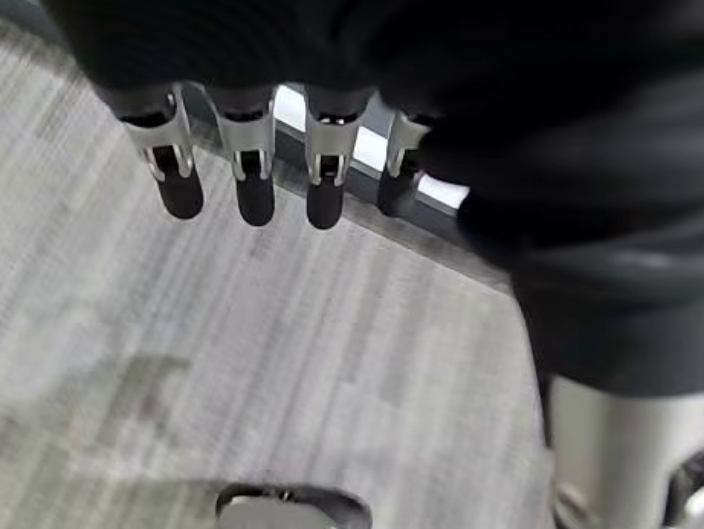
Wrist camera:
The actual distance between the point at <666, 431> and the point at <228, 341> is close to 59.7 centimeters.
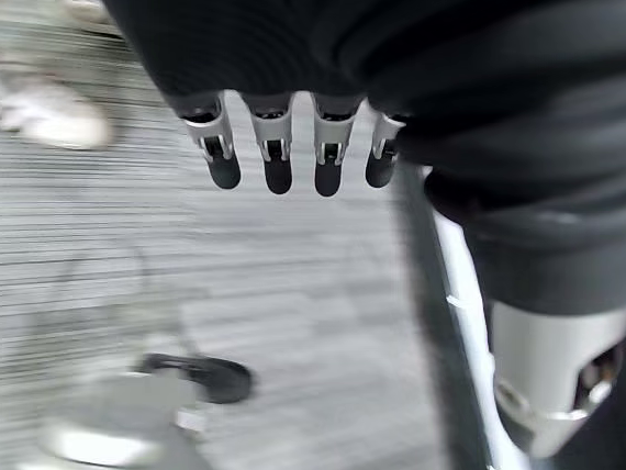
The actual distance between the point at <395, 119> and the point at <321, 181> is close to 11.3 centimeters.
